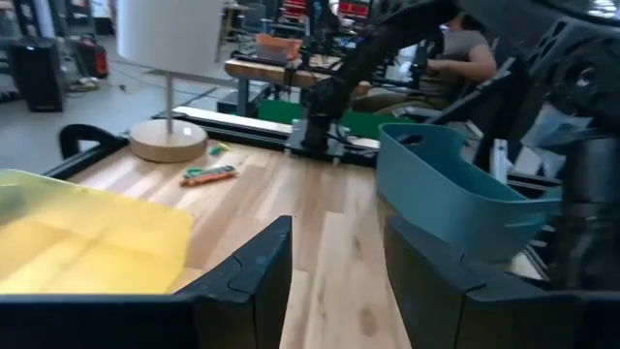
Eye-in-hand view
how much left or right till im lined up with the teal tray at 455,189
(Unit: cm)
16.8 right

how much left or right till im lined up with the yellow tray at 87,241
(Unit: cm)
28.5 left

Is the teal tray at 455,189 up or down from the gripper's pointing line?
down

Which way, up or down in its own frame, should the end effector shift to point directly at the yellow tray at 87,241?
down

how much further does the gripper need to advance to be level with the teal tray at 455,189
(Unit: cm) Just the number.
26.6

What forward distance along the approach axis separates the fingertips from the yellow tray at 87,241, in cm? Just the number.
23.2

